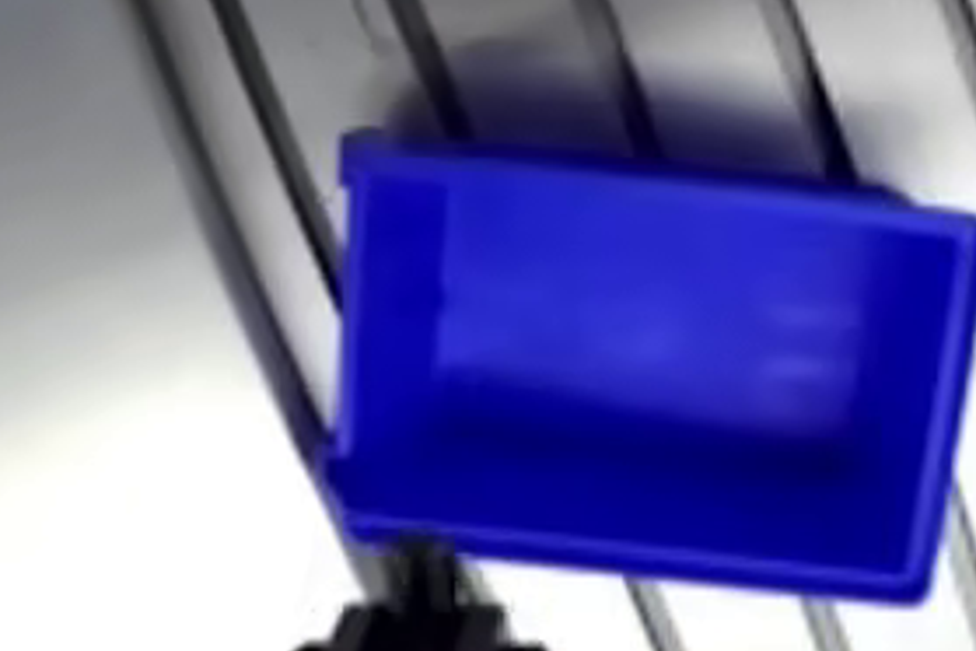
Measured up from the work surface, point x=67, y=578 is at 0 mm.
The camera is 388 mm above the work surface.
